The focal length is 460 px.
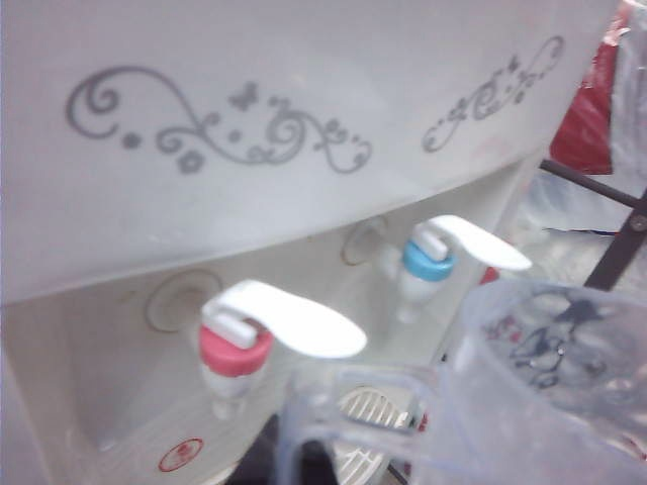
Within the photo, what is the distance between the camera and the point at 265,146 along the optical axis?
122 millimetres

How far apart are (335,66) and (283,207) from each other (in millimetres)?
43

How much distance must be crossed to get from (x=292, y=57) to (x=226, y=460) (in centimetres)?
27.5

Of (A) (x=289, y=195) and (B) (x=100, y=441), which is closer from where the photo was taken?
(A) (x=289, y=195)

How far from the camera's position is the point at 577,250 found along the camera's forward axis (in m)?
0.532

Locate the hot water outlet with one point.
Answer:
(234, 356)

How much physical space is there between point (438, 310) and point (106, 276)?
9.44 inches

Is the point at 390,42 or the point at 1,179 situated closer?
the point at 1,179

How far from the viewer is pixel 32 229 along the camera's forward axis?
0.098m

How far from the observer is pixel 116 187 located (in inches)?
4.08

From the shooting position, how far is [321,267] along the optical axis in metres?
0.246

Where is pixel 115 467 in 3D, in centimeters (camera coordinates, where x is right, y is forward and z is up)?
(-10.8, 23.1, -11.2)

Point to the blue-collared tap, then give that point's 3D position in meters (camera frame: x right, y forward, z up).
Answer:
[430, 261], at (0.046, 0.214, -0.008)

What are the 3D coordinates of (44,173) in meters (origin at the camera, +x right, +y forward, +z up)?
(-0.058, 0.093, 0.014)

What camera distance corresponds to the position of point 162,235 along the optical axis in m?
0.118

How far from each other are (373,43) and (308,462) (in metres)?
0.104

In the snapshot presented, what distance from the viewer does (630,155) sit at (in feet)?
1.300

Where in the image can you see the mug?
(551,405)

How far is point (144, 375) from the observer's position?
207 millimetres

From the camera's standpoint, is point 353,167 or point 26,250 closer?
point 26,250
